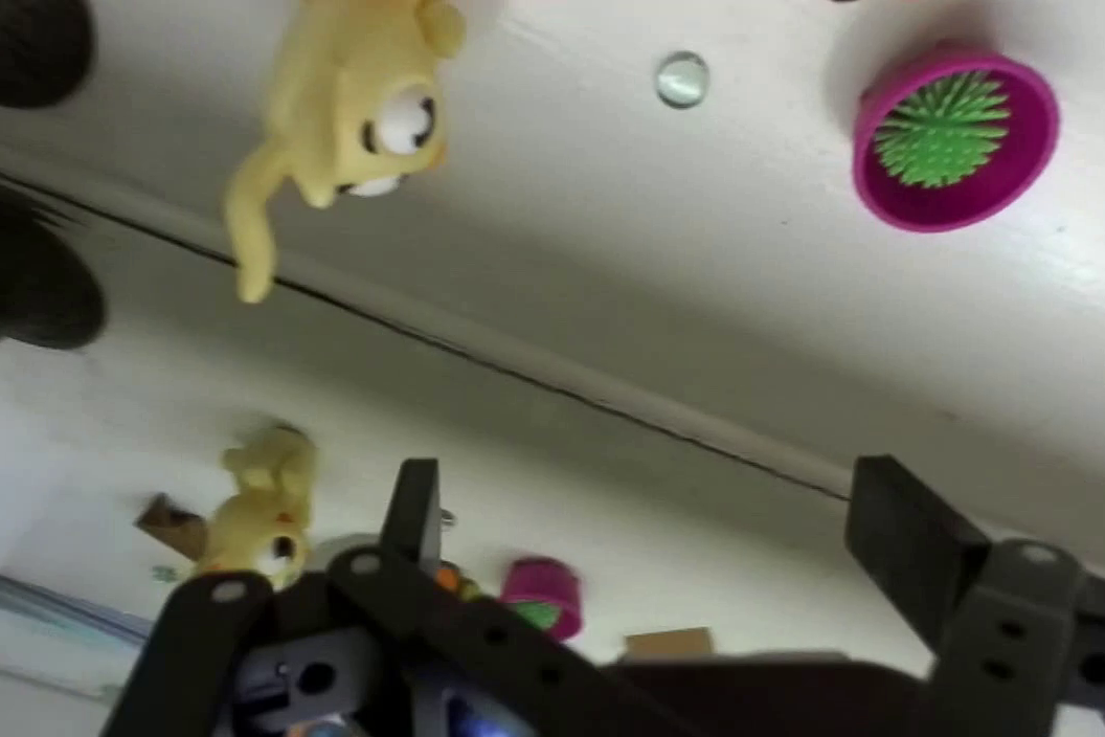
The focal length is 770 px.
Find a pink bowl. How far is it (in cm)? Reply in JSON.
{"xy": [925, 210], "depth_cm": 26.7}
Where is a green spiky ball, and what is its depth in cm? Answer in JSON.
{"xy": [940, 134], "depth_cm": 24.9}
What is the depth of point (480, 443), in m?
0.443
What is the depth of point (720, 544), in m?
0.473
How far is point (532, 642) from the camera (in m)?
0.090
